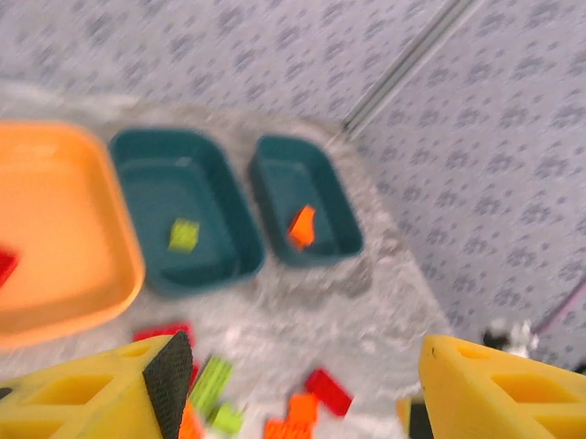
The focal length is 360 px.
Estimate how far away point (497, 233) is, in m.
0.701
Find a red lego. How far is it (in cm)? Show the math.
Position in the image: (320, 383)
Opposite edges: (310, 374), (347, 410)
Apparent size = sqrt((347 - 310)**2 + (410 - 374)**2) = 52 px
True size ~ 6.7 cm
Distance from the camera = focal length * true size / apparent size = 360 * 6.7 / 52 = 46.4 cm
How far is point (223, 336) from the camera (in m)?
0.465
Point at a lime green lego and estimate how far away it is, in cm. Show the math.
Position in the image: (184, 230)
Opposite edges: (170, 233), (198, 237)
Apparent size = sqrt((198 - 170)**2 + (237 - 233)**2) = 28 px
True size ~ 3.7 cm
Distance from the camera = focal length * true size / apparent size = 360 * 3.7 / 28 = 47.6 cm
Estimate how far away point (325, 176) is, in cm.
67.8
